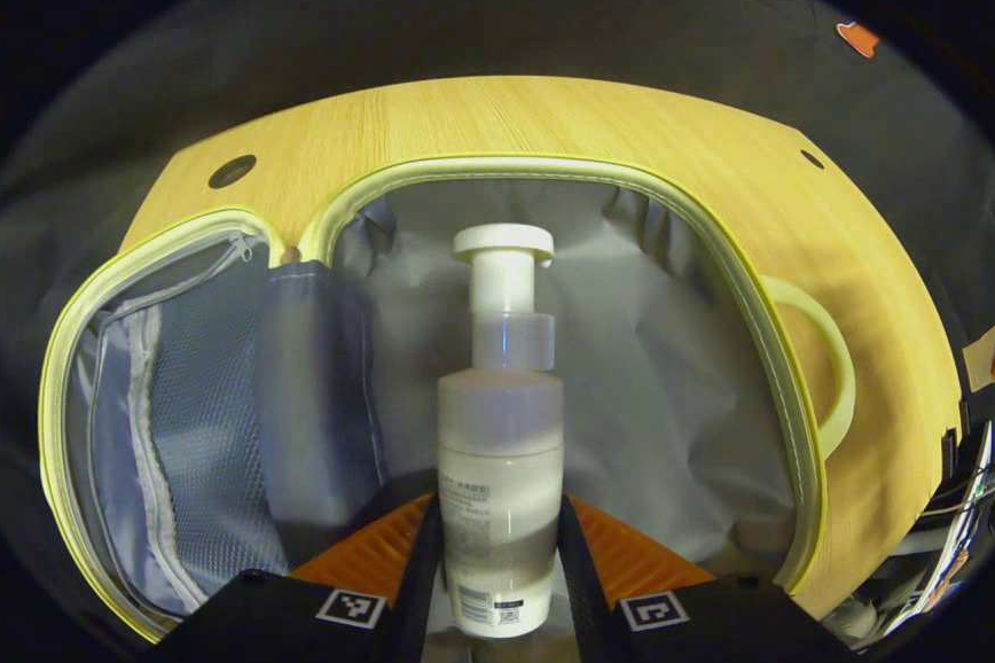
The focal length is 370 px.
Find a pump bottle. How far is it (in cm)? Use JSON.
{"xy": [500, 477], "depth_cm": 11.3}
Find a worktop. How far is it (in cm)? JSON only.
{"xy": [503, 121], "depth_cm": 30.0}
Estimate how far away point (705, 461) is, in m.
0.181
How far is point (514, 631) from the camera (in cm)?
11.3
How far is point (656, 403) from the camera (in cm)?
20.1
